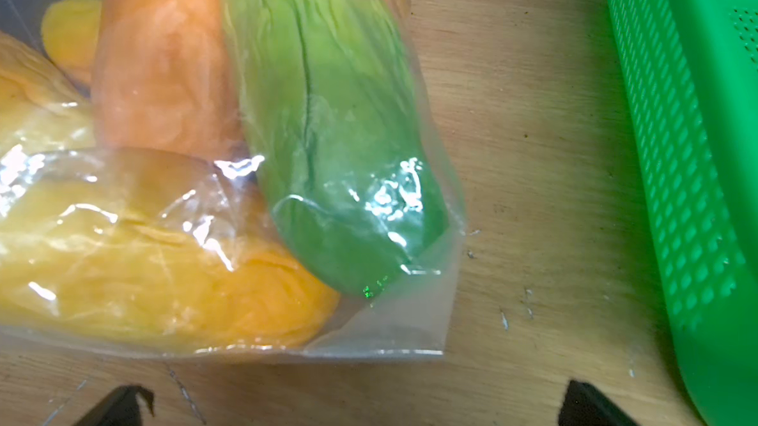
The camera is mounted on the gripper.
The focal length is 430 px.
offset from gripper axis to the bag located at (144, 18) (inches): left: 2.4, up: 2.6
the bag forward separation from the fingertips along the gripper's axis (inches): 2.8
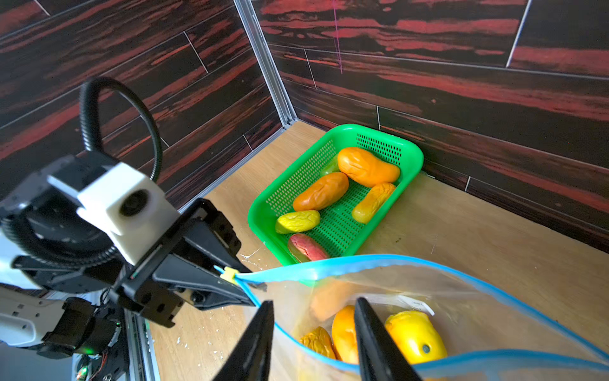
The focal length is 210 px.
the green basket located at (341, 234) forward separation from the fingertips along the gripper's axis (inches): 13.2
